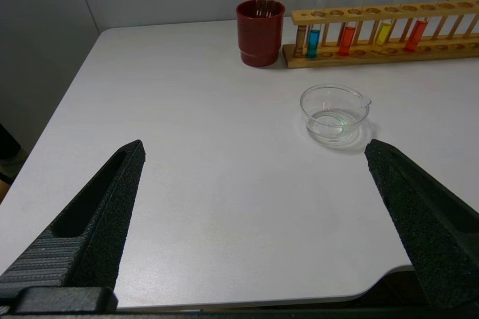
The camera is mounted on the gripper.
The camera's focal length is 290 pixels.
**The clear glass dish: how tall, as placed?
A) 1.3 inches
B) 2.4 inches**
A)

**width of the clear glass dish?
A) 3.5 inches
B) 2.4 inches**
A)

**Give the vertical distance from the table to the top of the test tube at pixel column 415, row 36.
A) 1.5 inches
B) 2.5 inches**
B)

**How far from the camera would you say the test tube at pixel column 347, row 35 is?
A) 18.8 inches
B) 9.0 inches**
A)

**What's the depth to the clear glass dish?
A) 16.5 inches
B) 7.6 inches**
A)

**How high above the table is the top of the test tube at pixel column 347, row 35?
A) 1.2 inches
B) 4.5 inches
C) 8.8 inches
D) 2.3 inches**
D)

